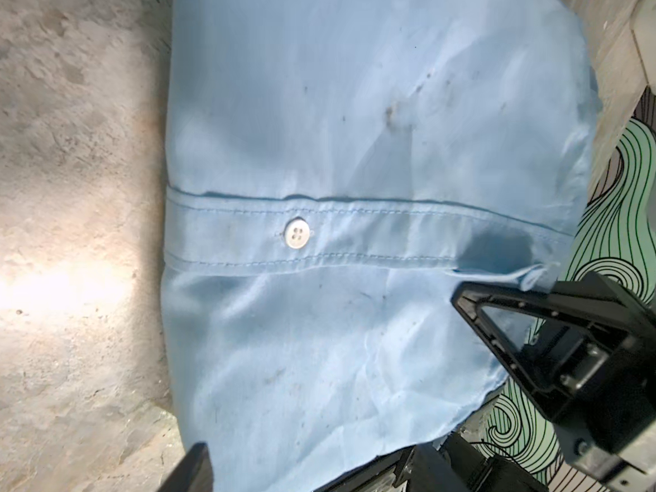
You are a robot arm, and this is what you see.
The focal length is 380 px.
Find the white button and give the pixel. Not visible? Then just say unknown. (295, 236)
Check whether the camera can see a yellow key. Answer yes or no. No
